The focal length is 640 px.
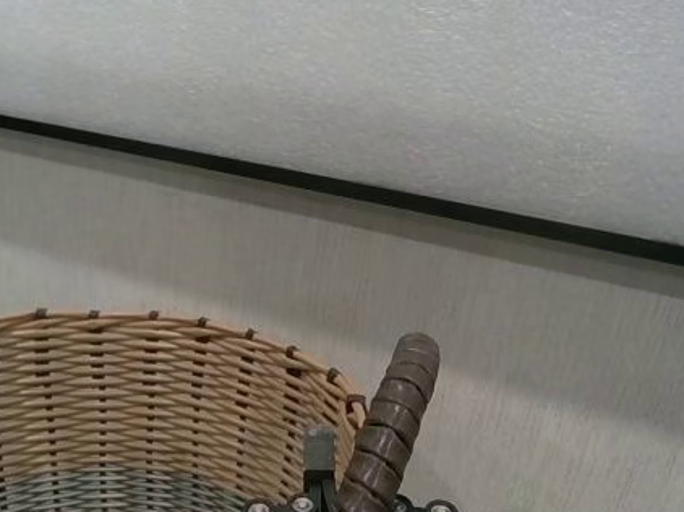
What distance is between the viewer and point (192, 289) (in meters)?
0.530

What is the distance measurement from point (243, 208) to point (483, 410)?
234mm

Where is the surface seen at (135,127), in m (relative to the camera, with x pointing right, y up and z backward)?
(-0.156, 0.097, -0.475)

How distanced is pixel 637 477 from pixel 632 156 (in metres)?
0.226

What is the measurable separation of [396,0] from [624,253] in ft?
0.658

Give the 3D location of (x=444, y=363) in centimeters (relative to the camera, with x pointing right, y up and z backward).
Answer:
(7.5, -7.9, -47.1)

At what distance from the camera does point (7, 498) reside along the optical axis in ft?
1.270

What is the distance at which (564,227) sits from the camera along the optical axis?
0.388m

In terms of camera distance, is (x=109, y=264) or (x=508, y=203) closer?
(x=508, y=203)

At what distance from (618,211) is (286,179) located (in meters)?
0.210

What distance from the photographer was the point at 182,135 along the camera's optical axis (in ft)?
1.521

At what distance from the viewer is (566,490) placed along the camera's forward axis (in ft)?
1.533

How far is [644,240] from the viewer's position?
0.376 metres

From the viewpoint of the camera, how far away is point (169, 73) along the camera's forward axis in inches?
17.81

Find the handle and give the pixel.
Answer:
(386,422)

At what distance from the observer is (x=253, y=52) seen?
42.7 centimetres

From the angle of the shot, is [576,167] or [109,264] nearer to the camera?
[576,167]
